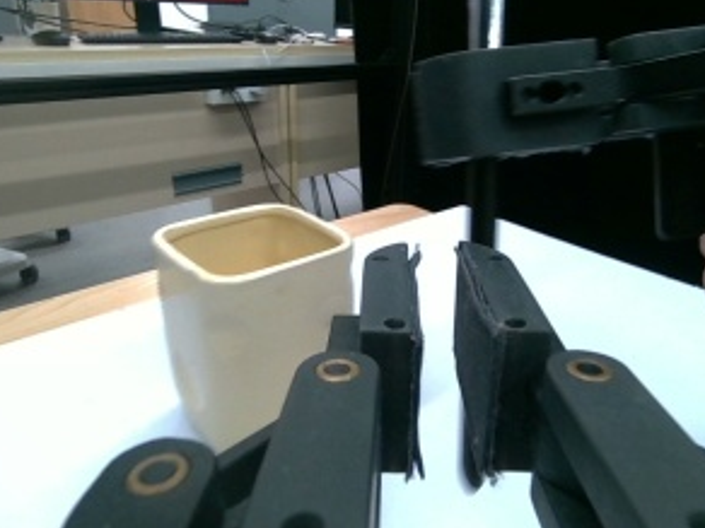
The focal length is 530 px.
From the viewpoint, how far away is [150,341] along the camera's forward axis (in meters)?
0.375

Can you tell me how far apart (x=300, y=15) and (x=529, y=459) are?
4.367 metres

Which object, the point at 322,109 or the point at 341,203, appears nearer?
the point at 322,109

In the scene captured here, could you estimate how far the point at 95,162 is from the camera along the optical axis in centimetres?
134.5

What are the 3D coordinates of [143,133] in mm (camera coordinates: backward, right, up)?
(-1374, -537, 337)

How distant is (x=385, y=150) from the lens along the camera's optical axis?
143.6cm

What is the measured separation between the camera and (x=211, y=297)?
224 mm

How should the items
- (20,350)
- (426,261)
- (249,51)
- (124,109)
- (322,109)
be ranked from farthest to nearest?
1. (322,109)
2. (124,109)
3. (249,51)
4. (426,261)
5. (20,350)

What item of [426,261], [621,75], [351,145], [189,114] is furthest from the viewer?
[351,145]

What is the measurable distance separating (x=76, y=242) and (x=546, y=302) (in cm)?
203.1

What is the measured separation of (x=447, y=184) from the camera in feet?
4.214

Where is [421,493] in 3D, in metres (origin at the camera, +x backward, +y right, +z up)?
(-0.255, 0.034, -0.112)

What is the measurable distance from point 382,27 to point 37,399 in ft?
4.023

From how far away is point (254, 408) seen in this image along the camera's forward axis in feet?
0.828

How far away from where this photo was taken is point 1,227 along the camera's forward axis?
1.290 m

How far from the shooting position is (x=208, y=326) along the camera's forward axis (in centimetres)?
23.2

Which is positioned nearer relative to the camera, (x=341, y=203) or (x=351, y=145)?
(x=351, y=145)

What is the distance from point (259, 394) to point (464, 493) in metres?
0.111

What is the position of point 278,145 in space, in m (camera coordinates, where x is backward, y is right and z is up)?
(-1.603, -0.222, 0.360)

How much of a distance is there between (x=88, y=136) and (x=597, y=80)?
141.6 centimetres

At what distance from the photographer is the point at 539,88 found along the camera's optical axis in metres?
0.113

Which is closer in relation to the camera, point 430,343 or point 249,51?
point 430,343

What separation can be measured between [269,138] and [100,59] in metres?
0.518
